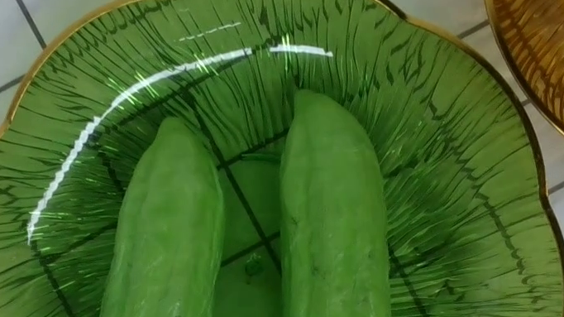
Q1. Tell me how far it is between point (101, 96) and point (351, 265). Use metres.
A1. 0.128 meters

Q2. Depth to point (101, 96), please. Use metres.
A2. 0.319 meters

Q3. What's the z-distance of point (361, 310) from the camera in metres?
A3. 0.295 meters

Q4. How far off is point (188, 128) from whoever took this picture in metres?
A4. 0.335 meters

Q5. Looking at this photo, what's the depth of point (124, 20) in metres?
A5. 0.309 meters

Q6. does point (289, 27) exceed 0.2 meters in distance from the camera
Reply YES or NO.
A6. YES

